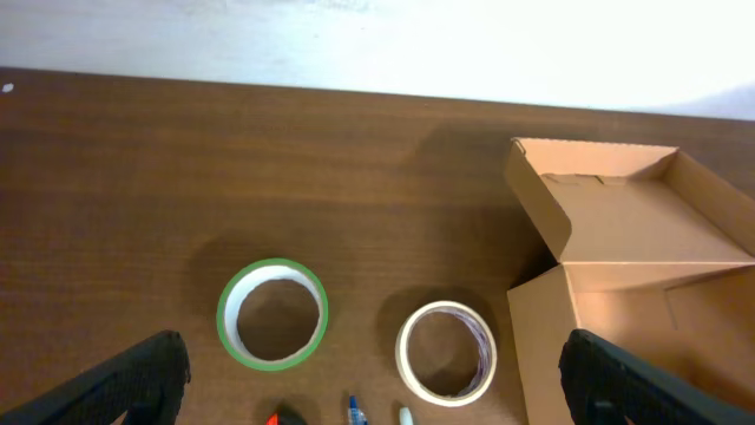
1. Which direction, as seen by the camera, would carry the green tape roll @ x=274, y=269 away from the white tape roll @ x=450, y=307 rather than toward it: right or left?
Left
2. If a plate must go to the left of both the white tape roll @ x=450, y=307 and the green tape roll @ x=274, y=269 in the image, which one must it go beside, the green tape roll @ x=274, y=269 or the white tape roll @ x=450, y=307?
The green tape roll
